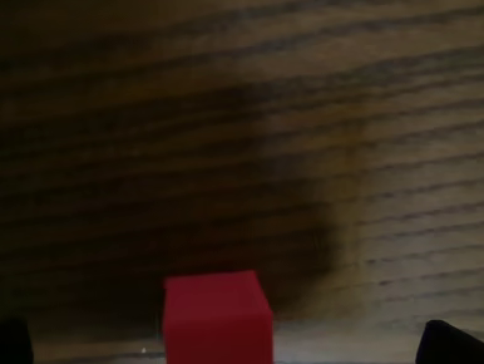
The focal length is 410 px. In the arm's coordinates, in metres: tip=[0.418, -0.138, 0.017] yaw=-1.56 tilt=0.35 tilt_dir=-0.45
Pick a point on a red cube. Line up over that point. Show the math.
Red cube: at (218, 342)
Where the gripper would land: (220, 344)
Gap right in the picture ≈ 0.000 m
Gap up in the picture ≈ 0.002 m
Picture right, in the arm's axes = (cos(yaw), sin(yaw)) = (cos(-1.56), sin(-1.56)) = (0.011, -1.000)
Picture up, in the arm's axes = (-sin(yaw), cos(yaw)) = (1.000, 0.011)
Move = gap right * picture right + gap up * picture up = 0.000 * (0.011, -1.000) + 0.002 * (1.000, 0.011) = (0.002, 0.000) m
New position = tip + move = (0.418, -0.138) + (0.002, 0.000) = (0.420, -0.138) m
Length of the move = sqrt(0.002^2 + 0.000^2) = 0.002 m
Lined up before the move (within 0.02 m)? 0.002 < 0.02, so yes
